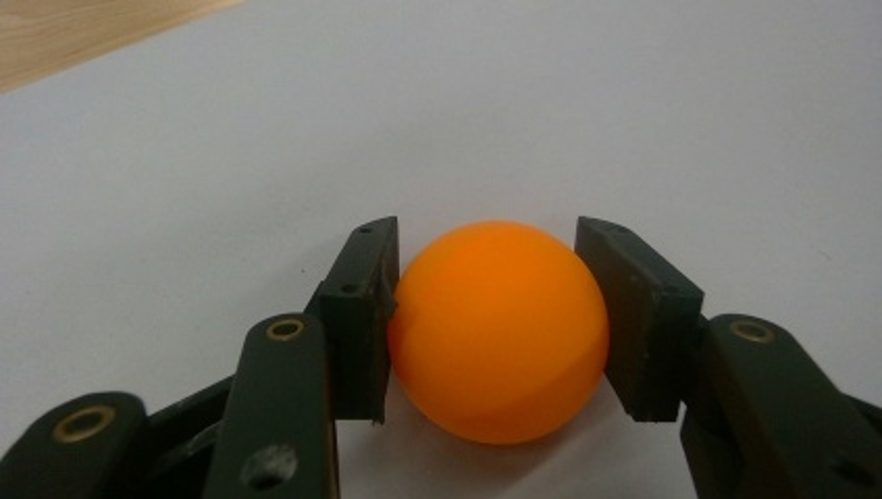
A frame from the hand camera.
Edge to edge, the orange ball spans 4 centimeters.
Of the two, the orange ball and the white tabletop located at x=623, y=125, the one nearest the camera is the orange ball.
